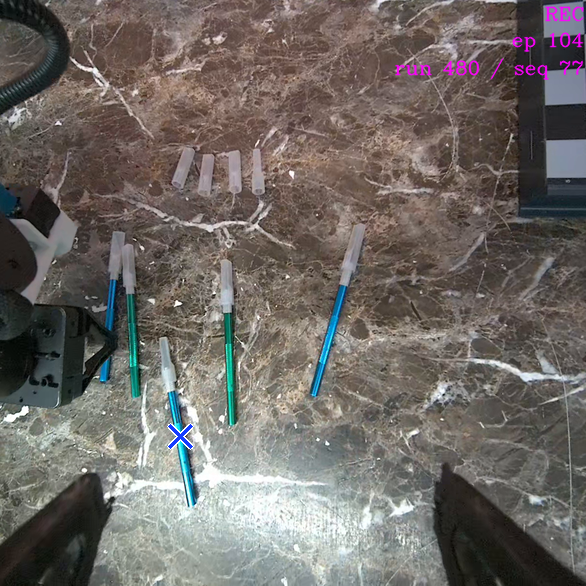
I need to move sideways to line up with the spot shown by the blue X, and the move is 8.0 centimeters to the left.
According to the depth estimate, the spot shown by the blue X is 29.9 centimeters from the camera.
